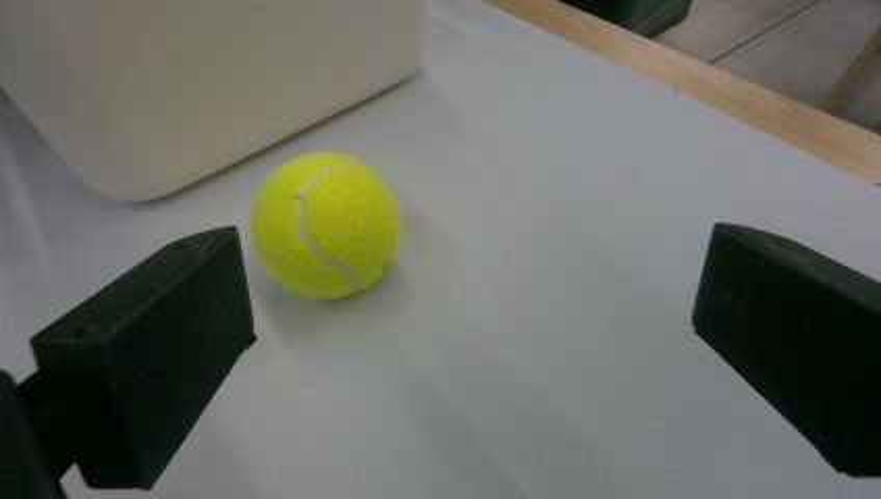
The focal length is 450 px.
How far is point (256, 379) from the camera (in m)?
0.20
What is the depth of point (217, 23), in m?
0.22
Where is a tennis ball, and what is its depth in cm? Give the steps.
Pixel: (325, 227)
Edges: (252, 225), (399, 225)
Apparent size = 399 - 252 = 147 px
Physical size: about 6.3 cm
Depth = focal length * physical size / apparent size = 450 * 6.3 / 147 = 19.3 cm
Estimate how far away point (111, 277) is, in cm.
23.2
